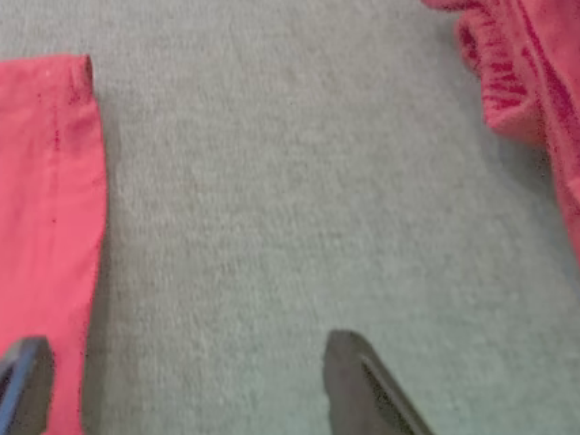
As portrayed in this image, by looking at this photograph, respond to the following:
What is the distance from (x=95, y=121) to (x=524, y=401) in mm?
121

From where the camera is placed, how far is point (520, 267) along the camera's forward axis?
16.0 centimetres

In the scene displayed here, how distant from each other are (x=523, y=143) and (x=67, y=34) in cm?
13.8

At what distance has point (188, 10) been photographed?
0.745 feet

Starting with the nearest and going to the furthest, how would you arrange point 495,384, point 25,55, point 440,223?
1. point 495,384
2. point 440,223
3. point 25,55

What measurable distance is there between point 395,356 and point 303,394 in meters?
0.021

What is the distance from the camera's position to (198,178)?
0.560ft

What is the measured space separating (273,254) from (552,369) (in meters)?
0.062

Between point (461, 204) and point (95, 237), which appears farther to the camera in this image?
point (461, 204)

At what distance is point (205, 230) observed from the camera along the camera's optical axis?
6.25 inches

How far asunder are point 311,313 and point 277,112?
0.221 feet

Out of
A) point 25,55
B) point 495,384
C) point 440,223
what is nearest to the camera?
point 495,384

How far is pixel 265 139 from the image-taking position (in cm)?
18.2

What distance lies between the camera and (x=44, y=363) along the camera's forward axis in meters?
0.098

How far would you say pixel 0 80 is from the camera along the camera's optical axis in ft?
0.597

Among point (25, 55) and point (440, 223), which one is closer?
point (440, 223)

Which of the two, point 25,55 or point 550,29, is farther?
point 25,55

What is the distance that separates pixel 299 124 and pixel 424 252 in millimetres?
52

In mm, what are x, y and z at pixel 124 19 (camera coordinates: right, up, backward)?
(-54, 65, -222)

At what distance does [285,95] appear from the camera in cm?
19.6

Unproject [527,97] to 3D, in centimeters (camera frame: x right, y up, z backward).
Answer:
(5.2, 2.6, -16.4)

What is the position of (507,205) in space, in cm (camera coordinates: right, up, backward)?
(5.1, 0.2, -17.2)

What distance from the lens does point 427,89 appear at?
7.96 inches
